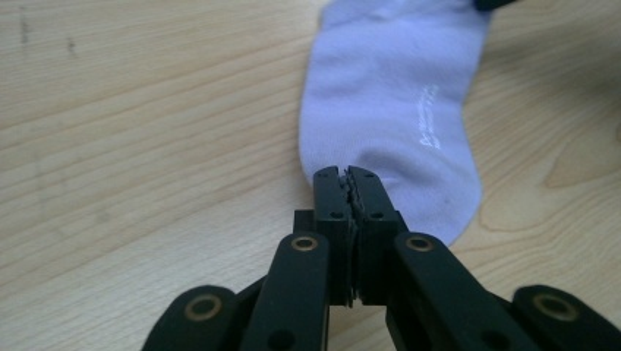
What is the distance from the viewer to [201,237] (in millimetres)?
128

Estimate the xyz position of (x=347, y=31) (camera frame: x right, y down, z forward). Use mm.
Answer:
(20, -78, 171)

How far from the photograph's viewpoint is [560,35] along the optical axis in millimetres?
198

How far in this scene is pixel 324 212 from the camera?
80mm

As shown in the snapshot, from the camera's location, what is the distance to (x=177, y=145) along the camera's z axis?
14.5 centimetres

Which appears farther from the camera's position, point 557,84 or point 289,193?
point 557,84

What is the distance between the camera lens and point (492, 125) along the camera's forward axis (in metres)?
0.16

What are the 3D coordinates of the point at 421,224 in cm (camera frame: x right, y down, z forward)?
(4.1, 1.8, 11.9)

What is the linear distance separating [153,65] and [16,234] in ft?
0.32

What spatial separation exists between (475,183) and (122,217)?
15.3 cm

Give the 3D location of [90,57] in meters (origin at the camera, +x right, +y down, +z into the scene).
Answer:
(-0.115, -0.061, 0.164)

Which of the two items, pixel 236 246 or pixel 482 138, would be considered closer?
pixel 236 246

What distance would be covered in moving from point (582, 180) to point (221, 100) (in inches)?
7.11

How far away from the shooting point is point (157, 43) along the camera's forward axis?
0.17m

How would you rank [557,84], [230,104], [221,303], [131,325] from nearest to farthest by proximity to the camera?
[221,303]
[131,325]
[230,104]
[557,84]

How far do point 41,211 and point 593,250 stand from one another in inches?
9.19

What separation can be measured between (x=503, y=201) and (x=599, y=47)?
0.14m

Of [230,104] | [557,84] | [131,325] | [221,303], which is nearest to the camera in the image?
[221,303]

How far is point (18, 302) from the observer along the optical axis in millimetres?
113

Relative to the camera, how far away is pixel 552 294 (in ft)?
0.19

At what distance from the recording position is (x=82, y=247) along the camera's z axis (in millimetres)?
123

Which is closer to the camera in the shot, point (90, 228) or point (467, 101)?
point (90, 228)

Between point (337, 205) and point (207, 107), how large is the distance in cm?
10.1
